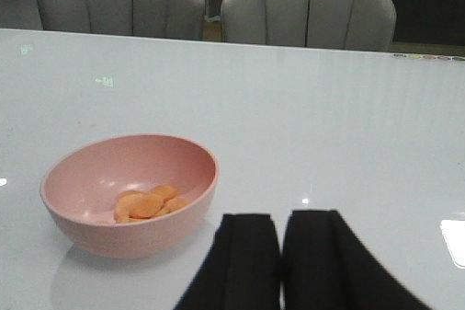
sideways offset the bowl located at (128, 192) vs gripper
Answer:
Close to 5.1 in to the left.
sideways offset the ham located at (149, 202) vs gripper
Answer:
Close to 4.2 in to the left.
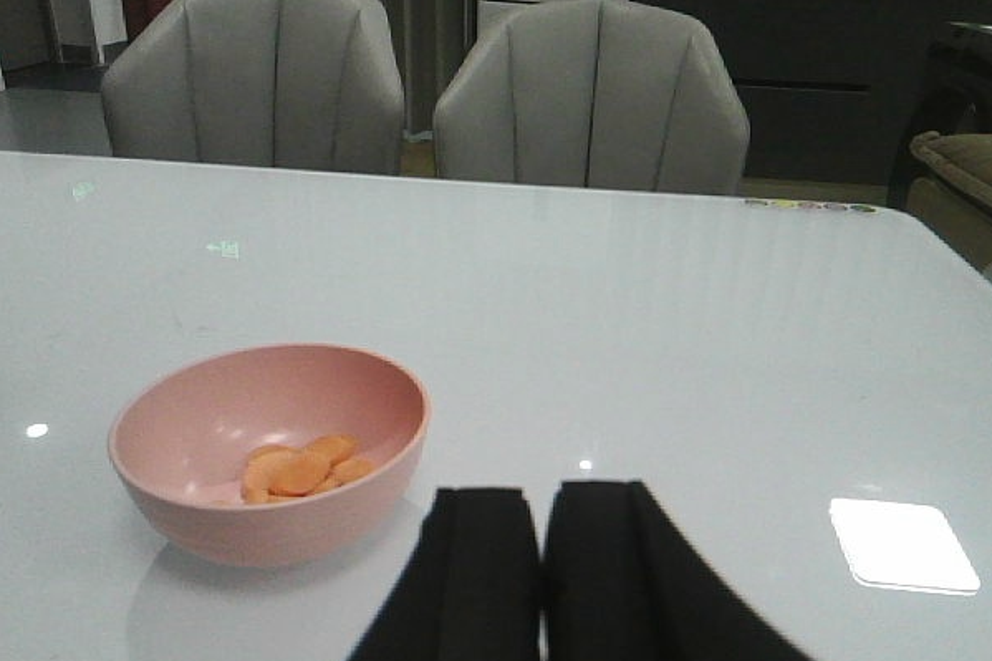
sideways offset the pink bowl located at (270, 474) vs gripper
Answer:
Close to 4.8 in to the left.
